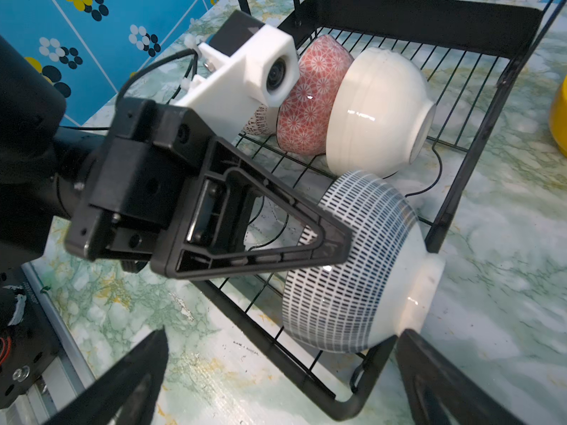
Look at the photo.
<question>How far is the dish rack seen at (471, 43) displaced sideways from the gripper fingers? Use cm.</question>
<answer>Laterally, the dish rack seen at (471, 43) lies away from the gripper tips by 24.3 cm to the right.</answer>
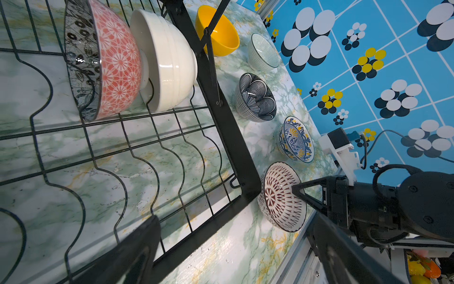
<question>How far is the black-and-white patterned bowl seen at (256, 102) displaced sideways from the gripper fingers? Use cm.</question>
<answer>Laterally, the black-and-white patterned bowl seen at (256, 102) lies away from the gripper tips by 5.5 cm to the right.</answer>
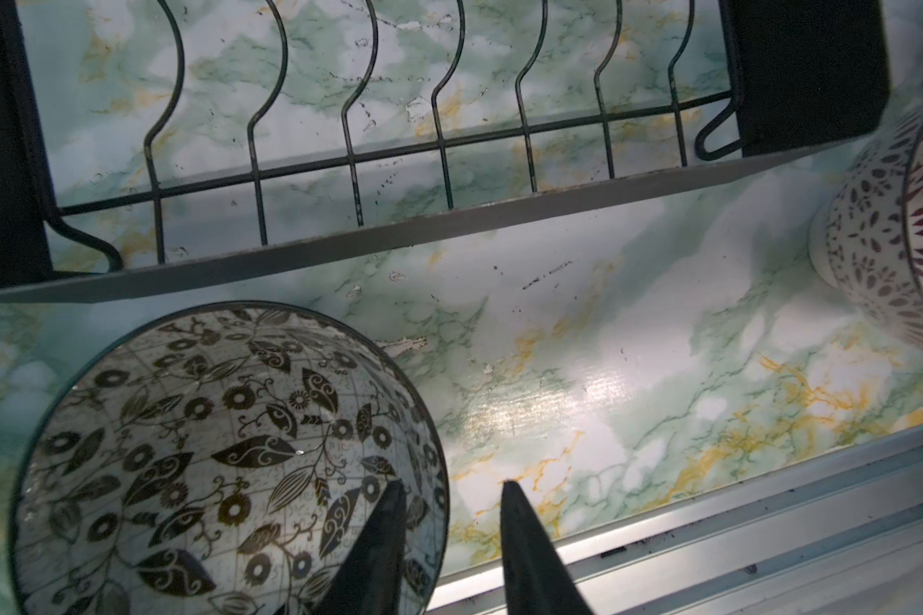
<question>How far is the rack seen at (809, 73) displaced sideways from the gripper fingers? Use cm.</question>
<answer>Laterally, the rack seen at (809, 73) lies away from the gripper tips by 13.5 cm to the right.</answer>
